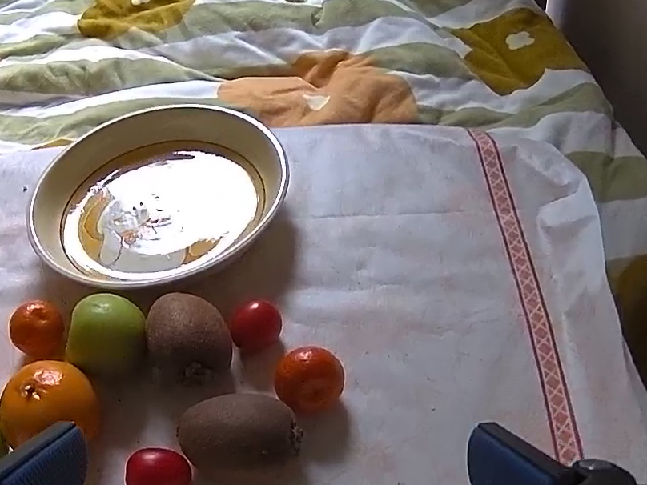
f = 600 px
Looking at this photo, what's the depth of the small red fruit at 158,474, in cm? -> 30.7 cm
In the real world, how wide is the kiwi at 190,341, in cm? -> 4.8 cm
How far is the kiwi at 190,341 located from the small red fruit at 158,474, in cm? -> 7.8 cm
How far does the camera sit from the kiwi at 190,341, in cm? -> 33.9 cm
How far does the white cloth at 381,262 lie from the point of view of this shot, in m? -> 0.413 m
